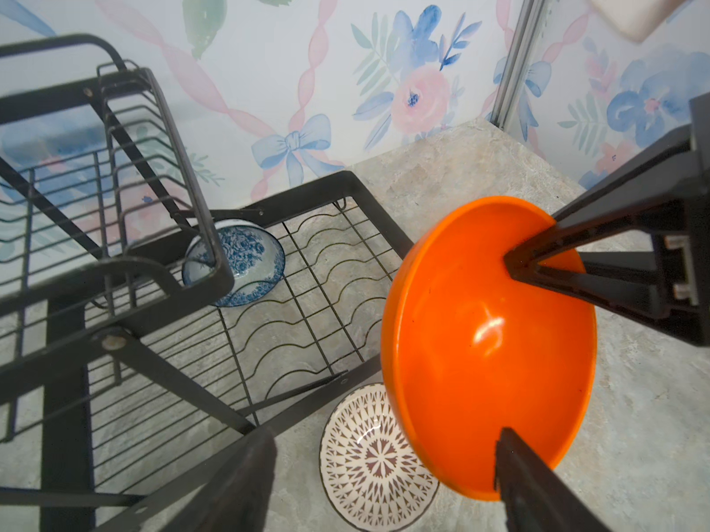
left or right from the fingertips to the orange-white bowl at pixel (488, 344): right
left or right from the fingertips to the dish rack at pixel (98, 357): left
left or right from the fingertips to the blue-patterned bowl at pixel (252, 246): left
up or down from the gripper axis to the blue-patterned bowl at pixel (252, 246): down
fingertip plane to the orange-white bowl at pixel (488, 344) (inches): 2.5
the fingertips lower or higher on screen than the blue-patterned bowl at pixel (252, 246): lower
